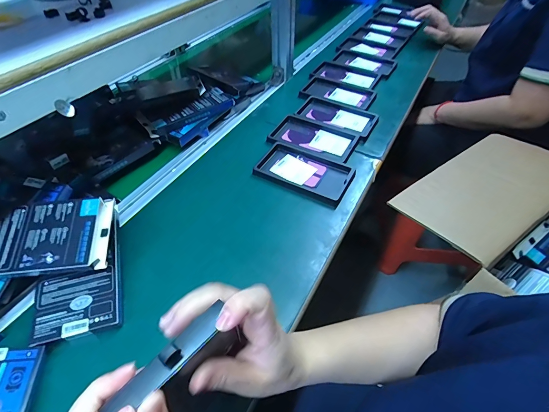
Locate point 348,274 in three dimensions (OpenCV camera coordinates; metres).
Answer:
(0.283, 0.264, 1.214)

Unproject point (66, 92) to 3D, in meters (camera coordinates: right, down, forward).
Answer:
(-0.246, -0.135, 0.366)

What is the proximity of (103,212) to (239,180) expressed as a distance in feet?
0.71

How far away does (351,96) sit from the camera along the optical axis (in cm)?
72.3

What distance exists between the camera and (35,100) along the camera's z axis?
344 millimetres

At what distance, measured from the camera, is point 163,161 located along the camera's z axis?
0.59 meters

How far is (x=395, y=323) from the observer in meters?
0.35

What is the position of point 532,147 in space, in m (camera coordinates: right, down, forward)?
(0.482, -0.109, 0.596)

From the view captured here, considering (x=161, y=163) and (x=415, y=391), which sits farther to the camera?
(x=161, y=163)

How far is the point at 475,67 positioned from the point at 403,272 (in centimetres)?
70.3

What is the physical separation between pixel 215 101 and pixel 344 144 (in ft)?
0.86

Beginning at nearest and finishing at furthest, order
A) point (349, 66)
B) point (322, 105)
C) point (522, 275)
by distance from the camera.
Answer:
point (522, 275) < point (322, 105) < point (349, 66)

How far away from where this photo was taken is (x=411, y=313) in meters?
0.37

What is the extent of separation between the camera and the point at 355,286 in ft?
4.02

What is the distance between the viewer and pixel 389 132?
633mm

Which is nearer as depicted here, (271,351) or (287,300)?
(271,351)

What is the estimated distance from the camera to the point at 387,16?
111.4cm

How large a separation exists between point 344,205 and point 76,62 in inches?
16.13

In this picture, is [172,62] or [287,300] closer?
[287,300]

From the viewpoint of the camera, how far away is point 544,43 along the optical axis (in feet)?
1.85

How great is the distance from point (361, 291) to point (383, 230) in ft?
0.92

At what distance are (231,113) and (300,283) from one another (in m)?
0.42

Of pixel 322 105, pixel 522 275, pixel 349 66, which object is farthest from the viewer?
pixel 349 66
